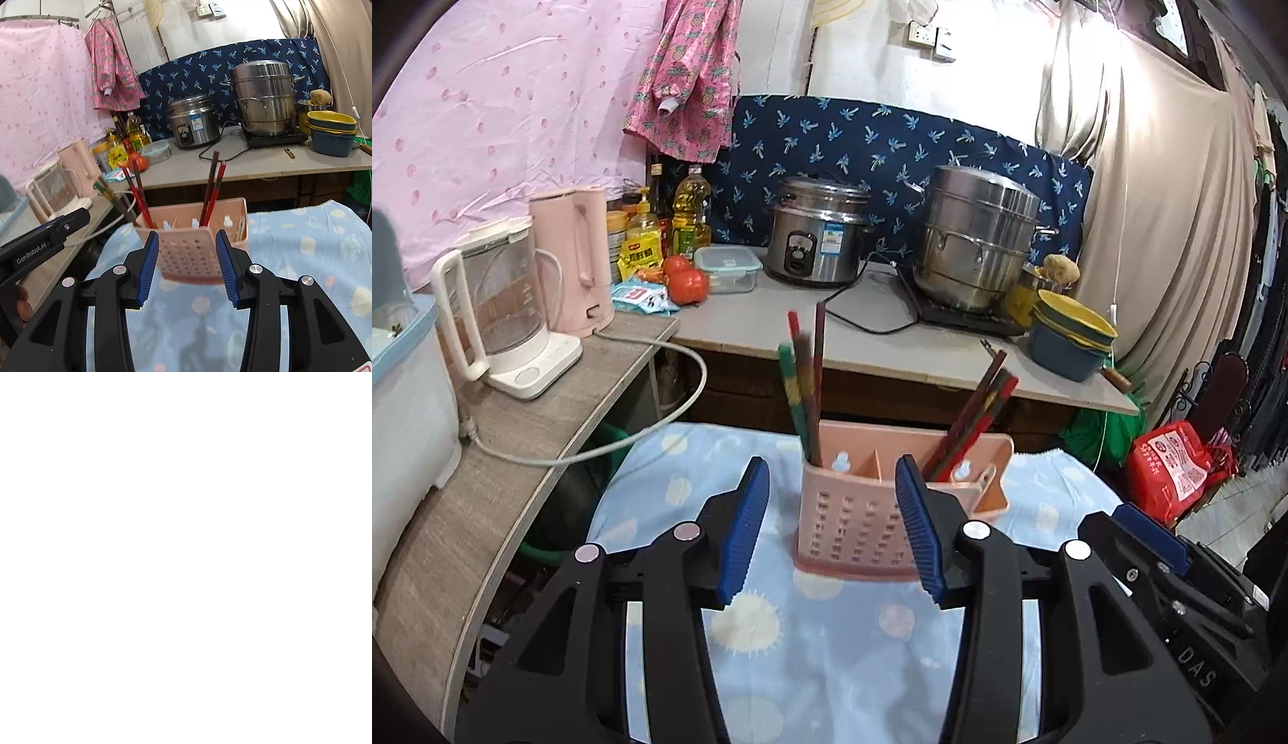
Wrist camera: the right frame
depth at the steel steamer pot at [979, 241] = 66cm
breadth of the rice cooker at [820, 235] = 23cm
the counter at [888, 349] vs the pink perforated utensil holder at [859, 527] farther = the counter
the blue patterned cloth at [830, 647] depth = 24cm
